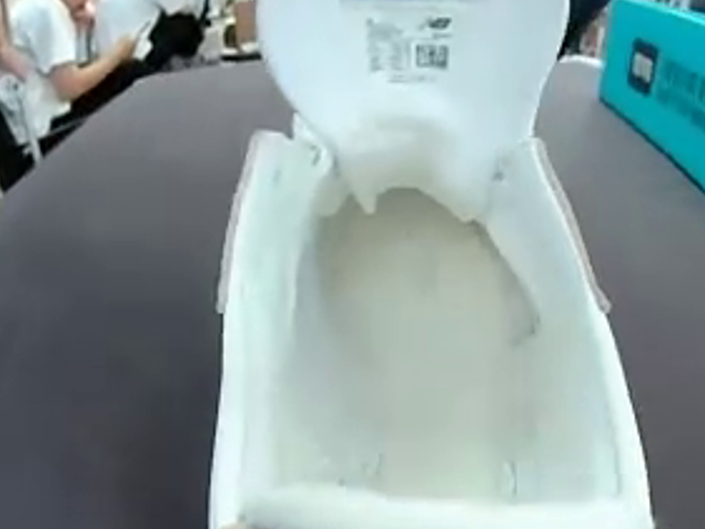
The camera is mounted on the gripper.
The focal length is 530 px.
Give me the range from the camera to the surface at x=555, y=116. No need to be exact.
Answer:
51 cm
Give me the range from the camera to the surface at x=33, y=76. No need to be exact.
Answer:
138 cm
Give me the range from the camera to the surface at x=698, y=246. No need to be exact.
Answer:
30 cm
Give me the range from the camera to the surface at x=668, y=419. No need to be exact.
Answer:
18 cm
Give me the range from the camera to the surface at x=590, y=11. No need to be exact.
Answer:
255 cm
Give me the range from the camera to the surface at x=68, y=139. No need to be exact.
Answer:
58 cm
